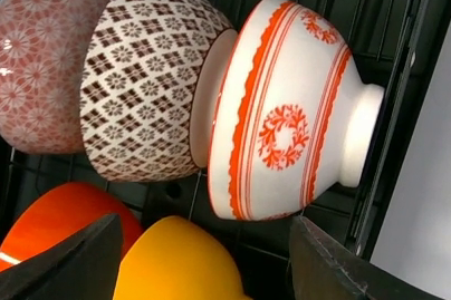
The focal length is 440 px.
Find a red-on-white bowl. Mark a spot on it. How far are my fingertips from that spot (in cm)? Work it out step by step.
Where the fingertips would meet: at (203, 225), depth: about 14.9 cm
Red-on-white bowl: at (295, 114), depth: about 17.6 cm
Forward = object depth - fingertip depth = 17.6 - 14.9 = 2.7 cm
Right of the fingertips: about 3.6 cm
Down from the fingertips: about -4.1 cm
Distance = sqrt(forward^2 + right^2 + down^2) = sqrt(2.7^2 + 3.6^2 + (-4.1)^2) = 6.1 cm
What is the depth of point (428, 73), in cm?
24.2
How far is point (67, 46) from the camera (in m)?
0.23
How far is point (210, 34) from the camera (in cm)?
21.0
